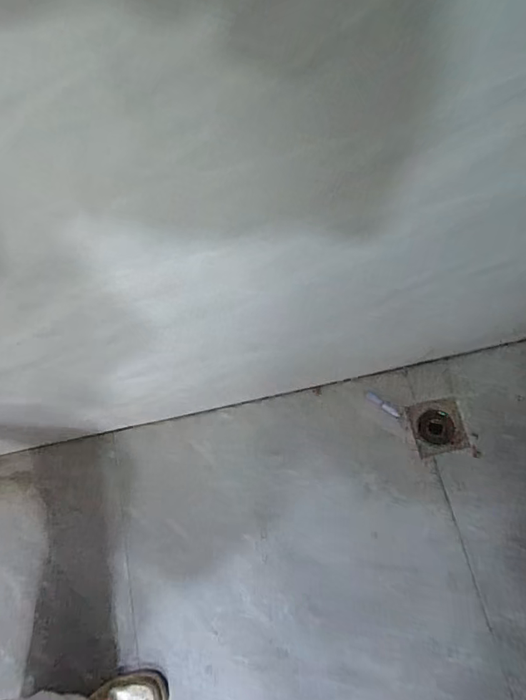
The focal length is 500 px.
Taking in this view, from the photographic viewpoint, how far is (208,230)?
40.4cm

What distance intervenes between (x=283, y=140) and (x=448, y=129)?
0.399 feet

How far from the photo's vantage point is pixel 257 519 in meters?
0.894

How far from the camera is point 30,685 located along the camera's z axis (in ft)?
2.558

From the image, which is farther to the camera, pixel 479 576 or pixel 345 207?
pixel 479 576

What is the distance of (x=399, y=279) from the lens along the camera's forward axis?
1.956ft

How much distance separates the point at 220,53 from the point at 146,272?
22.0cm

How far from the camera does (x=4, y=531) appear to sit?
0.893 m

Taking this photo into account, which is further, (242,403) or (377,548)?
(242,403)

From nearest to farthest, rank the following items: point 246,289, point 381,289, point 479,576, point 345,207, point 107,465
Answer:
point 345,207, point 246,289, point 381,289, point 479,576, point 107,465

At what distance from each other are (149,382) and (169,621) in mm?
426

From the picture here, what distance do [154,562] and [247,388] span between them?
1.143ft

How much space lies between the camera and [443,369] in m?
0.980

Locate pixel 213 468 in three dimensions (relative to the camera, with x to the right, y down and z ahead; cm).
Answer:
(-9.2, 22.2, 92.8)

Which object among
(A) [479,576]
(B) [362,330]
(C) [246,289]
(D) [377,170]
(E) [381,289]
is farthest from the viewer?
(A) [479,576]

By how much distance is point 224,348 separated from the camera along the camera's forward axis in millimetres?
671

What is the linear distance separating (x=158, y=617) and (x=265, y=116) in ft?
2.703

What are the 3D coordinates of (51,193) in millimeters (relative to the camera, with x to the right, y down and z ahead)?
(-141, -104, 331)

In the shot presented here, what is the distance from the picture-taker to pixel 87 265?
41.7 centimetres

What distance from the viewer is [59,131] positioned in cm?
28.5

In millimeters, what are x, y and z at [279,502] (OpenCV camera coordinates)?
(30, 276, 900)

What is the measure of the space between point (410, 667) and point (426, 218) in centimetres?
74.9

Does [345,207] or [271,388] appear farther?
[271,388]
